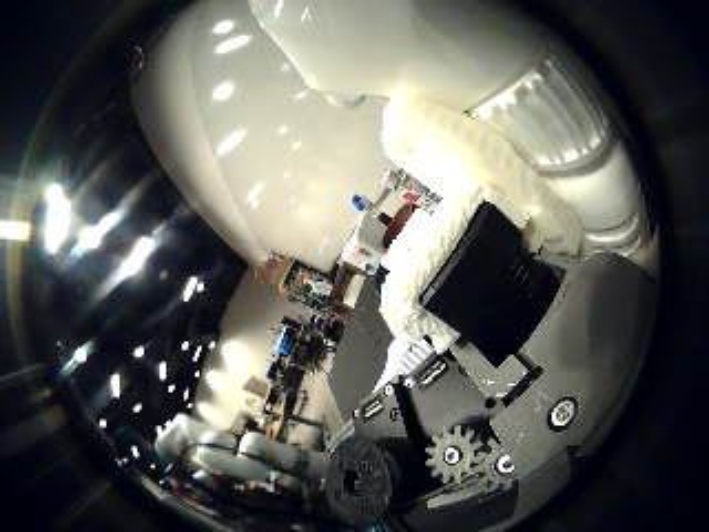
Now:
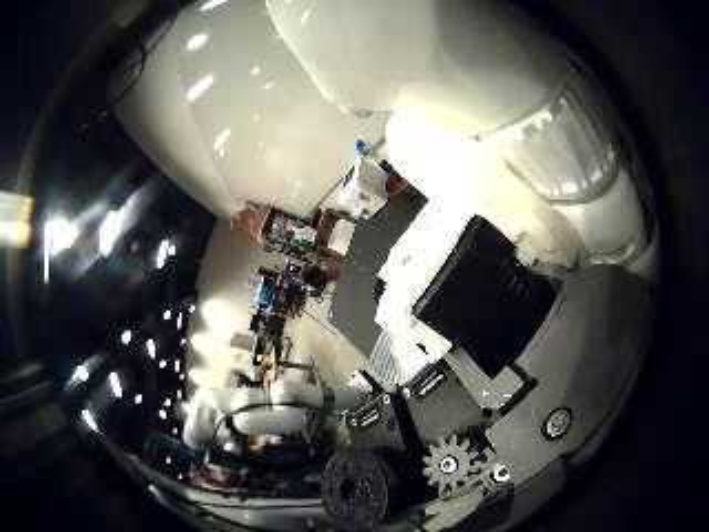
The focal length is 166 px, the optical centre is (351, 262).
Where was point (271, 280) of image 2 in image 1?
[293, 331]
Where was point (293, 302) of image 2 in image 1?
[313, 356]
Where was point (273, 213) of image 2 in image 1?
[296, 265]
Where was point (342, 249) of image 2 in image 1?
[353, 302]
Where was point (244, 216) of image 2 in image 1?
[269, 266]
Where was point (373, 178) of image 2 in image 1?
[374, 232]
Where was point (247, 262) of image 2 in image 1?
[270, 313]
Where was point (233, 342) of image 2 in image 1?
[248, 386]
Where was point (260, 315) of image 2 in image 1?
[279, 364]
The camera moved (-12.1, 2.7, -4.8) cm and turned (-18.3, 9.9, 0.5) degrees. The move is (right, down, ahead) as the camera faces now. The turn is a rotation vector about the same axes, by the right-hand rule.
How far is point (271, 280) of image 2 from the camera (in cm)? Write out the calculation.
Same point in image 1: (293, 331)
Lens distortion: small
Without the rotation = (293, 331) rotated by (18.3, -9.9, -0.5) degrees = (265, 278)
Parallax in x = 265 - 271 = -6 px, too small to triangulate
Depth by eye ≈ 466.8 cm
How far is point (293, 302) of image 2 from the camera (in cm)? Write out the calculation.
Same point in image 1: (313, 356)
Lens distortion: too large to triangulate
Depth by eye ≈ 435.5 cm
